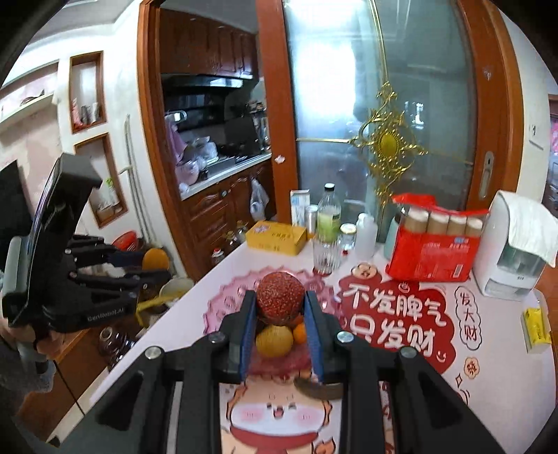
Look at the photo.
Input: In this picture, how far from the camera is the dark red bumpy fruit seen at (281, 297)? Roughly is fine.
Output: 11 cm, roughly.
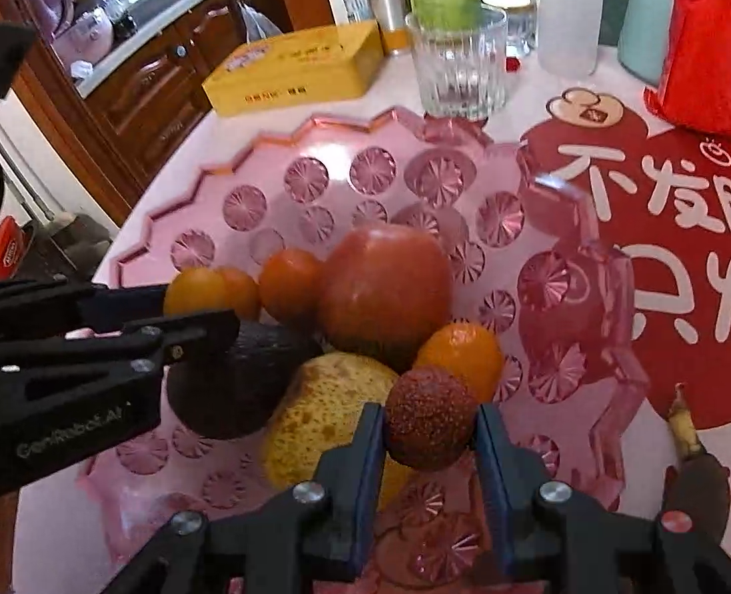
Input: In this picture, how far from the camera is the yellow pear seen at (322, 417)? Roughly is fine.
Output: 14 cm, roughly.
